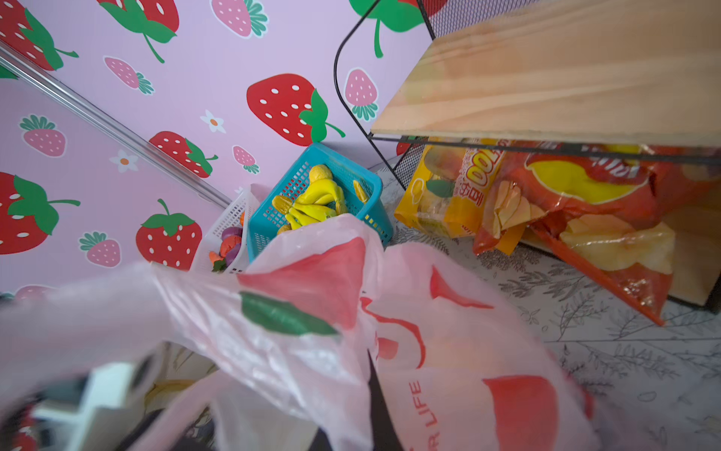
Question: How far away does point (651, 184) sit from the point where this was shot, in cm?
Answer: The z-distance from the camera to point (651, 184) is 17.1 centimeters.

Question: Estimate how far from the lens point (653, 46) is. [cm]
Answer: Measured from the camera, point (653, 46) is 14.5 centimeters away.

Question: If you stretched a string from point (311, 120) straight to point (653, 46), how long would it be, in cm?
Answer: The distance separating point (311, 120) and point (653, 46) is roughly 50.8 centimeters.

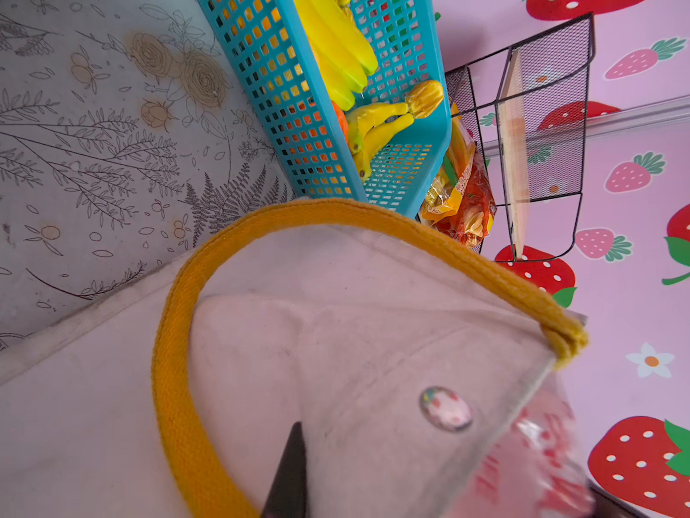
Question: How far away does point (46, 193) sit from the point where this was shot, in cm?
Answer: The z-distance from the camera to point (46, 193) is 16.1 centimeters.

Question: Estimate how far from the lens point (125, 313) is. [cm]
Answer: Measured from the camera, point (125, 313) is 19.1 centimeters away.

Question: If you stretched a string from point (20, 105) straight to point (46, 193), how long would it be, in cm?
Answer: The distance separating point (20, 105) and point (46, 193) is roughly 4.7 centimeters.

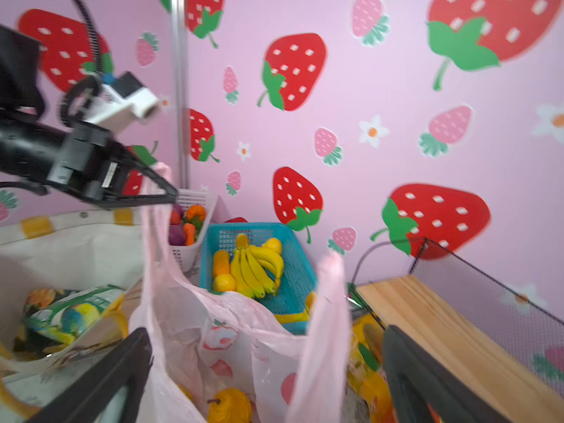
Question: How far away does point (219, 289) sit from the point where this was shot, in cm?
Answer: The z-distance from the camera to point (219, 289) is 54.1 centimeters.

Question: Estimate how far from the lens point (537, 190) is. [cm]
Answer: Measured from the camera, point (537, 190) is 43.4 centimeters away.

Question: If you stretched a string from point (441, 270) straight to point (304, 32), how long would it be, in cm?
Answer: The distance separating point (441, 270) and point (304, 32) is roughly 59.9 centimeters.

